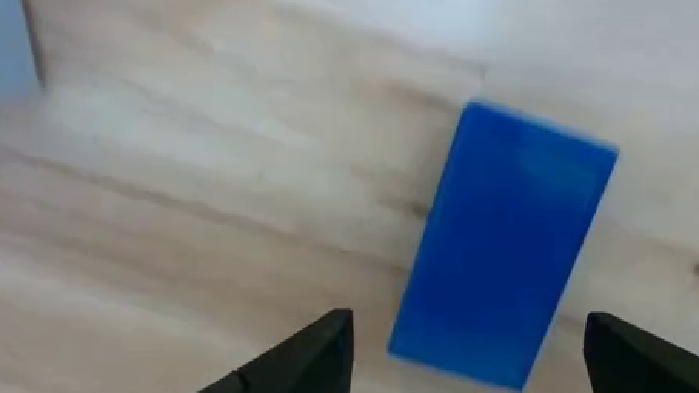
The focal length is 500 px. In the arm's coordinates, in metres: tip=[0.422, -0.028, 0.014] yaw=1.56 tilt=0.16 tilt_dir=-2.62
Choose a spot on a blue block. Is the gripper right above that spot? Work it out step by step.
Blue block: at (501, 244)
Where the gripper would land: (471, 316)
Error right in the image ≈ 0.006 m
Error up in the image ≈ 0.018 m
Image right, in the arm's axes = (cos(yaw), sin(yaw)) = (cos(1.56), sin(1.56)) = (0.011, 1.000)
Image up, in the arm's axes = (-sin(yaw), cos(yaw)) = (-1.000, 0.011)
Move = error right × image right + error up × image up = 0.006 × (0.011, 1.000) + 0.018 × (-1.000, 0.011) = (-0.018, 0.006) m
New position = tip + move = (0.422, -0.028) + (-0.018, 0.006) = (0.404, -0.022) m
Distance to move = √((-0.018)² + 0.006²) = 0.019 m
Lined up (within 0.02 m)? 0.019 < 0.02, so yes
